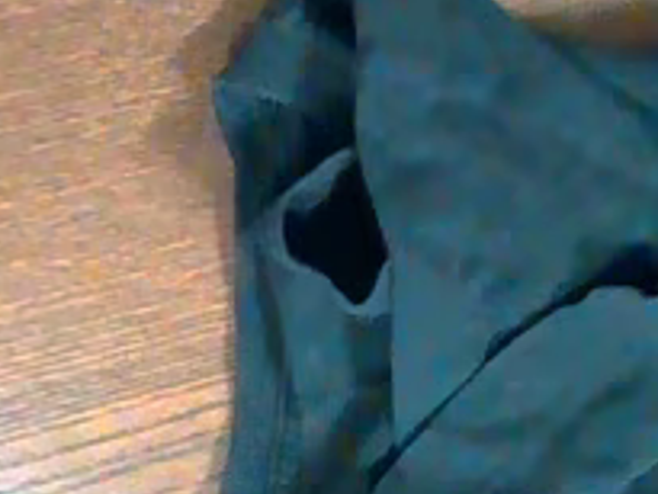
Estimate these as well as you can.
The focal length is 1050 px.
- In this picture, how far from the camera is the spot at pixel 438,203?
A. 29.5 centimetres
B. 49.7 centimetres
- A
- How far does the spot at pixel 370,325 lie from the point of view of this shot?
A. 120.8 centimetres
B. 15.0 centimetres
C. 30.1 centimetres
D. 60.3 centimetres
- C
- Please report the distance between the lens and the spot at pixel 483,20.
A. 17.3 centimetres
B. 10.5 centimetres
C. 28.5 centimetres
D. 47.0 centimetres
- C
- Tell me the distance between the spot at pixel 377,344 and the spot at pixel 483,20.
A. 9.6 centimetres
B. 25.3 centimetres
C. 15.6 centimetres
D. 6.0 centimetres
- A
- Compute the depth of the spot at pixel 338,373 in camera coordinates.
A. 30.4 centimetres
B. 21.4 centimetres
- A
- How far into the scene is the spot at pixel 653,85, counting from the camera?
A. 15.3 centimetres
B. 29.3 centimetres
- B
